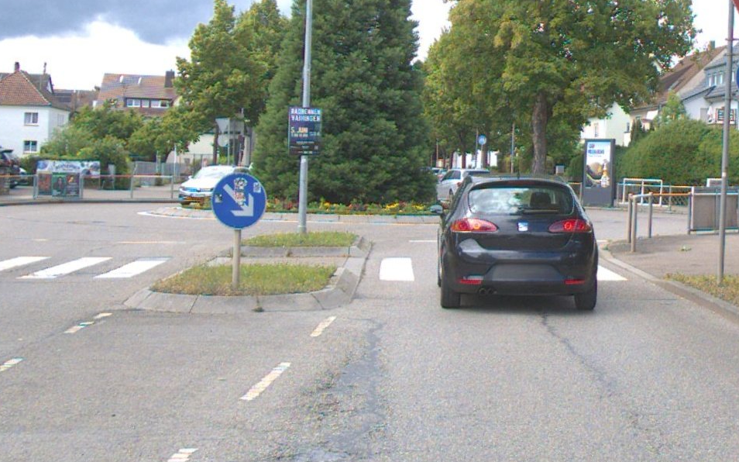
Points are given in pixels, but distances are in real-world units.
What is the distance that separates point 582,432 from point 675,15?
181 ft

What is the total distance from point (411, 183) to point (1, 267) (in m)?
19.7

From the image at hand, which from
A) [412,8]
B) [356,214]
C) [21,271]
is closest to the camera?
[21,271]

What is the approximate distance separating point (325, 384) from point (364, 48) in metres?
28.9

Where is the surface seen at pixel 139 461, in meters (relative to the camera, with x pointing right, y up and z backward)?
(-1.17, -1.13, -6.69)

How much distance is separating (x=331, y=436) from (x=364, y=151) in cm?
2981

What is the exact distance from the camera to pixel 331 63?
1453 inches

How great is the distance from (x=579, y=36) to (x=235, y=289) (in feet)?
153

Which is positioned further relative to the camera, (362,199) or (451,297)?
(362,199)

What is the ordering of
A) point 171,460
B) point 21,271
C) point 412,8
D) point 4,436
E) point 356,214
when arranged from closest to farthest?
point 171,460 → point 4,436 → point 21,271 → point 356,214 → point 412,8

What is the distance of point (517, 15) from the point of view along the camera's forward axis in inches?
2210

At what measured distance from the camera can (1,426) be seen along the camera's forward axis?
7709 mm

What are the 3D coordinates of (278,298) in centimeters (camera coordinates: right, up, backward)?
(-95, -68, -1349)

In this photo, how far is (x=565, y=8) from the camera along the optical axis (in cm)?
6517

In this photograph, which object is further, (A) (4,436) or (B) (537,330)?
(B) (537,330)

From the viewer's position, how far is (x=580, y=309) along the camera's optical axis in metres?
13.5

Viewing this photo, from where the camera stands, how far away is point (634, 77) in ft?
194

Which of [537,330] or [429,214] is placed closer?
[537,330]

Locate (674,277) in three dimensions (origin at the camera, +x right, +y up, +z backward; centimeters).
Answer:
(409, -61, -1655)

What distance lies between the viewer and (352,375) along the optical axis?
945 centimetres

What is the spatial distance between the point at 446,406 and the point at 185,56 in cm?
5872

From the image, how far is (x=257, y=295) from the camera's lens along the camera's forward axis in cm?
1345

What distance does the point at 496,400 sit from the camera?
8319 mm
